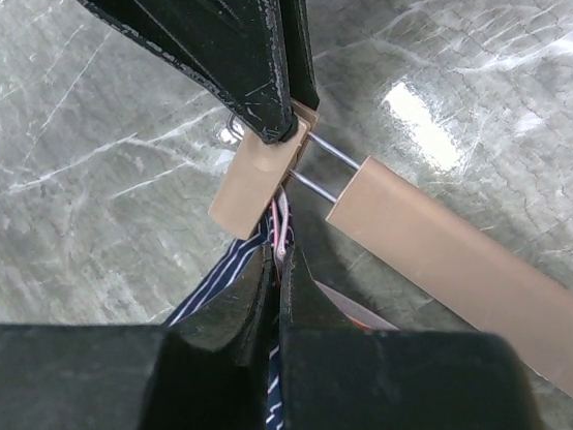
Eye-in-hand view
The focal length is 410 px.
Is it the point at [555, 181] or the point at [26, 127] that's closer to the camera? the point at [555, 181]
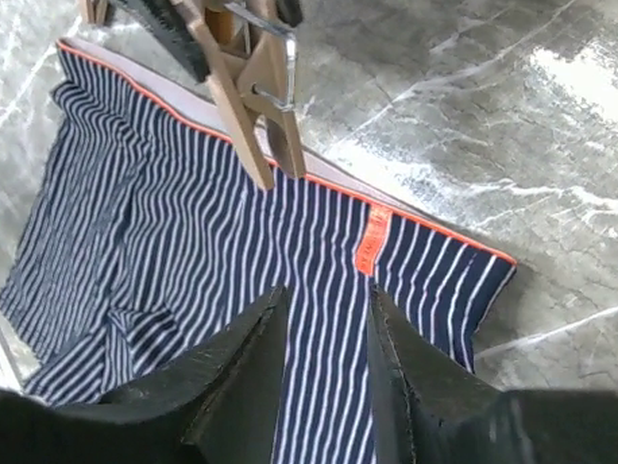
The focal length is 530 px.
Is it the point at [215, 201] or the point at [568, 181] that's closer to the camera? the point at [568, 181]
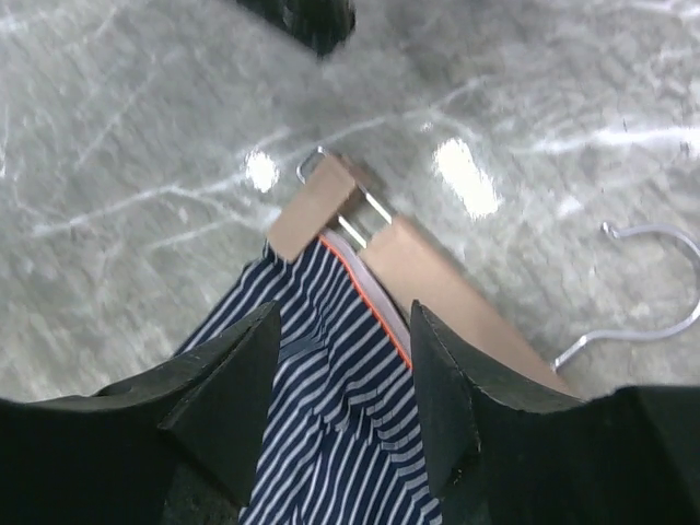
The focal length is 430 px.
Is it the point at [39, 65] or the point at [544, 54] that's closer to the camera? the point at [544, 54]
